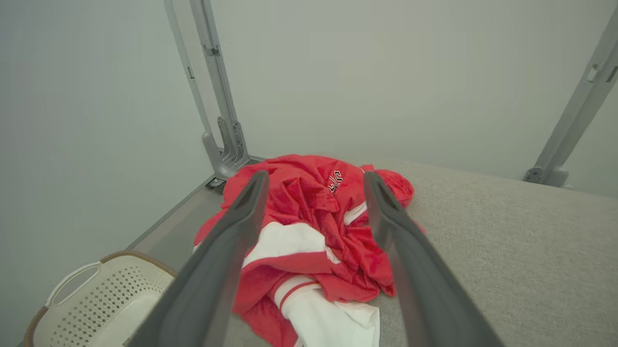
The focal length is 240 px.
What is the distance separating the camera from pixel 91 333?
521 mm

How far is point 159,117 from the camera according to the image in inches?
25.48

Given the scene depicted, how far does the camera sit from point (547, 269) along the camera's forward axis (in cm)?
24.3

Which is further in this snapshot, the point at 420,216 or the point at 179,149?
the point at 179,149

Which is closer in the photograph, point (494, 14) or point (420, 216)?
point (420, 216)

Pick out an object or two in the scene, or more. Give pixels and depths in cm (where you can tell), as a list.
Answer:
- cream perforated laundry basket [91,303]: 52.2 cm
- garment [319,231]

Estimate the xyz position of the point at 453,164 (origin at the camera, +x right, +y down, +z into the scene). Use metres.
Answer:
(0.426, -0.002, 0.688)

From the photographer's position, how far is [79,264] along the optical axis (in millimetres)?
530

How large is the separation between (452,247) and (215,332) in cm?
29.6

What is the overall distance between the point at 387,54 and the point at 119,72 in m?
0.646

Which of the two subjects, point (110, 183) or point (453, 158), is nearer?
point (110, 183)

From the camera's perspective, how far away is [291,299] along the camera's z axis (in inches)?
8.11

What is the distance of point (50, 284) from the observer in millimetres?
480

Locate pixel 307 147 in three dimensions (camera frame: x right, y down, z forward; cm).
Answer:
(-0.3, -6.7, 86.6)

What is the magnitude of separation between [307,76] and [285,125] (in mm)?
202

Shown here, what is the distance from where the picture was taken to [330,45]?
25.26 inches

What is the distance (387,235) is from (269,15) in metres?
0.741

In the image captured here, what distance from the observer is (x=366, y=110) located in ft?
2.302
